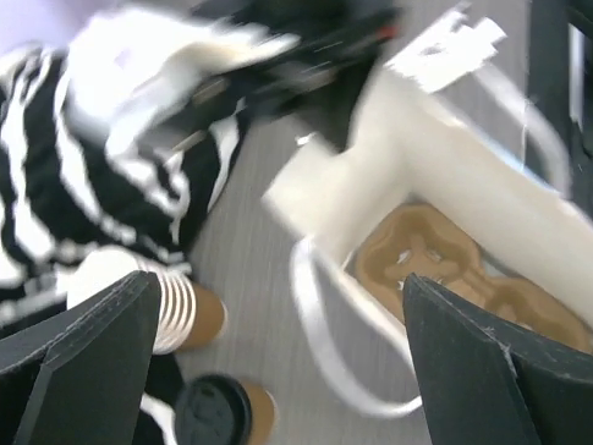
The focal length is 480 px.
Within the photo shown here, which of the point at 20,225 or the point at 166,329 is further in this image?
the point at 20,225

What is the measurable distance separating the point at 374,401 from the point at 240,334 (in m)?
0.18

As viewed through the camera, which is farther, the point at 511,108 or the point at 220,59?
the point at 511,108

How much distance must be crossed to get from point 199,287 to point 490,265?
0.31 meters

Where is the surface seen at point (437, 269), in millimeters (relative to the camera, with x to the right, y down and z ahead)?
(142, 48, 485)

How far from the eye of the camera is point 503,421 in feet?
0.27

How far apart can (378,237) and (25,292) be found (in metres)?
0.38

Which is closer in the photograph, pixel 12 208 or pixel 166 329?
pixel 166 329

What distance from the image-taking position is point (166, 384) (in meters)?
0.57

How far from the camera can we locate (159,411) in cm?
54.6

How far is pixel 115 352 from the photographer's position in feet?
0.36

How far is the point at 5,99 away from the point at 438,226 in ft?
2.01

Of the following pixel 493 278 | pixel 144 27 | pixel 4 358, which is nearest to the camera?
pixel 4 358

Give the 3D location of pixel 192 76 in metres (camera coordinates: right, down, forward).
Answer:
(-0.038, -0.053, 0.175)

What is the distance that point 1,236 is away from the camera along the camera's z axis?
53.8 centimetres

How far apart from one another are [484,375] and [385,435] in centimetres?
43.7

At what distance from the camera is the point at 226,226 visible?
2.096ft

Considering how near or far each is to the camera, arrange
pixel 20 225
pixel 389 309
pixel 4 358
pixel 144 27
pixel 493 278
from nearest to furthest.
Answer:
pixel 4 358, pixel 144 27, pixel 493 278, pixel 389 309, pixel 20 225

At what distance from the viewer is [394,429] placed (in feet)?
1.57

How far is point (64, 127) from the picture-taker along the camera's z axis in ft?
1.86

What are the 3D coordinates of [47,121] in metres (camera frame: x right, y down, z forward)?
(-0.307, -0.124, 0.584)

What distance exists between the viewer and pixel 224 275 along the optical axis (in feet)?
2.03

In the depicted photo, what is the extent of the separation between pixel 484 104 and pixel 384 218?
0.596 ft
